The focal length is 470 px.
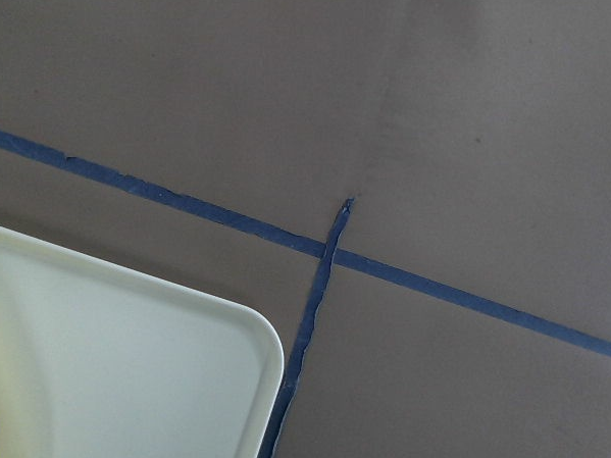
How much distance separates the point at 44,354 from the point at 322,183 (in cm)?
18.9

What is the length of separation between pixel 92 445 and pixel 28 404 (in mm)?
41

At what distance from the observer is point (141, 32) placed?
299 millimetres

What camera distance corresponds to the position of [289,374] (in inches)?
11.34

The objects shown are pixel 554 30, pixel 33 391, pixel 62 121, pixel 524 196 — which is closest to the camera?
pixel 33 391

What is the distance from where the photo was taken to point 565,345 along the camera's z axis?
0.325 m

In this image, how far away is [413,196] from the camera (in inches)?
12.53

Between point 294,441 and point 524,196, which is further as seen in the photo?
point 524,196

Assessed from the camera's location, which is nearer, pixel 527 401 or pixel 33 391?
pixel 33 391

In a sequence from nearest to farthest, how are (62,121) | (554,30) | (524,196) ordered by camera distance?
(62,121), (524,196), (554,30)

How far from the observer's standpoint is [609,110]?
35.7 centimetres

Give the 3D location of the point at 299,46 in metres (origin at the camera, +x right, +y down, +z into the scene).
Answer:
(-0.004, -0.122, 0.317)

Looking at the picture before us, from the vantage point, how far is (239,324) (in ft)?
0.926

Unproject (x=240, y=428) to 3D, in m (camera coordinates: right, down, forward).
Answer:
(-0.038, 0.117, 0.276)

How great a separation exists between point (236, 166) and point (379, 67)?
4.79 inches

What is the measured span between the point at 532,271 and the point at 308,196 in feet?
0.545

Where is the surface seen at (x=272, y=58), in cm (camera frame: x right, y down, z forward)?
(-2.1, -11.2, 31.3)

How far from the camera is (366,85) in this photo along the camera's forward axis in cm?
32.2

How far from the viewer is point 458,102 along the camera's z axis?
1.094 feet

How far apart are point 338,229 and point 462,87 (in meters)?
0.139

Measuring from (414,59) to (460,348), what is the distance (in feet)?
0.656

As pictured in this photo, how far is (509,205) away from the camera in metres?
0.331

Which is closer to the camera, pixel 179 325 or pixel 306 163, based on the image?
pixel 179 325
